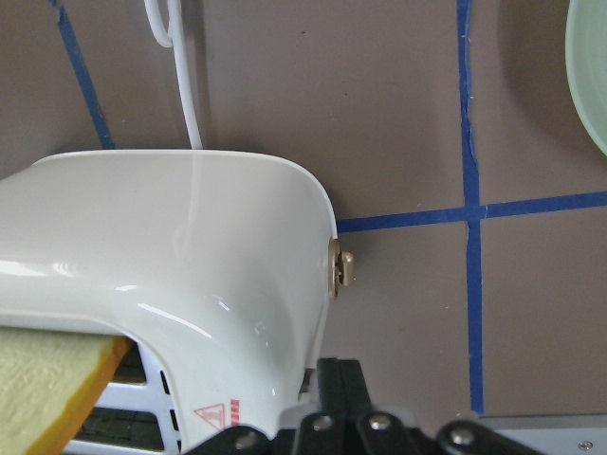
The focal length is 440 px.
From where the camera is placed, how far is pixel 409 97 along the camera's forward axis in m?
0.265

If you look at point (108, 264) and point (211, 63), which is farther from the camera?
point (211, 63)

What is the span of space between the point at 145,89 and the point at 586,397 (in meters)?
0.399

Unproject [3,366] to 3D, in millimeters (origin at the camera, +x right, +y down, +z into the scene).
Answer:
(-124, 57, 176)

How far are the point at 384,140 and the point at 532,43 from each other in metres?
0.097

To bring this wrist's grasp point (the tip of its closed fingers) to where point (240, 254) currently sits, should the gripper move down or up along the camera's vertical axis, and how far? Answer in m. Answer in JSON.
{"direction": "up", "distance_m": 0.048}

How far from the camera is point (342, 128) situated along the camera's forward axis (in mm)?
280

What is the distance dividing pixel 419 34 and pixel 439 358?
23.8 centimetres

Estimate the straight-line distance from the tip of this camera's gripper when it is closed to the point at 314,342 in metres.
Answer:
0.059

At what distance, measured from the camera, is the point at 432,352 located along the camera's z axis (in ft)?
1.129

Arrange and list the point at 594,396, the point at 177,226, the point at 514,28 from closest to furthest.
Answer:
1. the point at 177,226
2. the point at 514,28
3. the point at 594,396

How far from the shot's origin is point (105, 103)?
0.977 feet

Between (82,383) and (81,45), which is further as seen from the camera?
(81,45)

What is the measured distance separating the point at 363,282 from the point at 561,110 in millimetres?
168

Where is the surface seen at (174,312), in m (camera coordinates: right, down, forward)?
(-0.049, 0.032, 0.159)

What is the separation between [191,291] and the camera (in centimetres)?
16.2

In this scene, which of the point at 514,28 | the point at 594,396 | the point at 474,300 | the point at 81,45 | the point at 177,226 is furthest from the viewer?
the point at 594,396

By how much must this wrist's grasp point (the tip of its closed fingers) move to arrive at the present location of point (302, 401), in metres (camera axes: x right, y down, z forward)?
(-0.014, 0.016, 0.028)

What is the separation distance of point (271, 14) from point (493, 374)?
1.006 feet

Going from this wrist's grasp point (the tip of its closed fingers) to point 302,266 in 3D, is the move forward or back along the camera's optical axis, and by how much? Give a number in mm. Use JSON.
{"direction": "forward", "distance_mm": 55}

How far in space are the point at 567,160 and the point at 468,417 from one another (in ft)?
0.742

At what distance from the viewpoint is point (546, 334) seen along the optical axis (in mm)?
322

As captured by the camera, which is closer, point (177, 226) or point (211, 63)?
point (177, 226)

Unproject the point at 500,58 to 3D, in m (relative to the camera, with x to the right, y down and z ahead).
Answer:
(0.109, -0.095, 0.248)

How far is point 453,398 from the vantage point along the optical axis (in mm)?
361

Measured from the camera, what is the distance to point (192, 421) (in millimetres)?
179

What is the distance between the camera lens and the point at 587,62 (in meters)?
0.229
